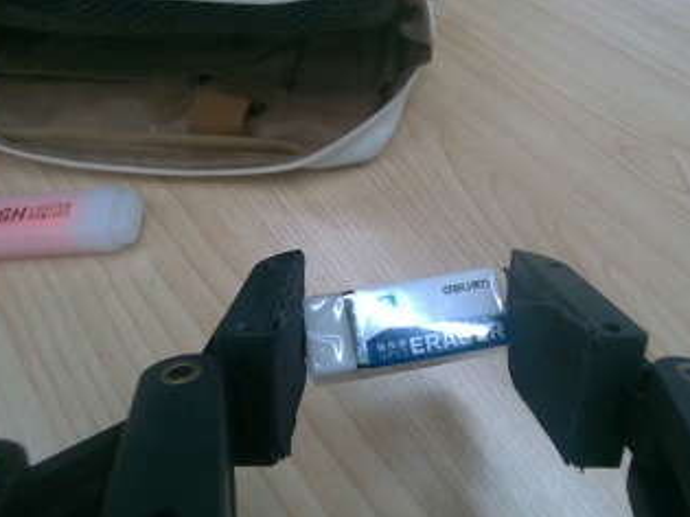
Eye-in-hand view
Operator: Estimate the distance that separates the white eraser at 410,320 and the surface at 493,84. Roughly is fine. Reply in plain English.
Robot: That's roughly 17 centimeters.
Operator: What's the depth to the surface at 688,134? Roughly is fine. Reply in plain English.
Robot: Estimated at 19 centimeters.
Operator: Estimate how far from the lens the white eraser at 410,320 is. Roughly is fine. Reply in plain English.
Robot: Around 8 centimeters.
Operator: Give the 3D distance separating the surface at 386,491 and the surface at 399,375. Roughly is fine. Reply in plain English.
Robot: My estimate is 3 centimeters.
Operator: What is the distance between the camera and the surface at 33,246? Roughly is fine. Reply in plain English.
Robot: It's about 18 centimeters away.
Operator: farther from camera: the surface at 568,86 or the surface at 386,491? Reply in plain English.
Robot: The surface at 568,86 is more distant.
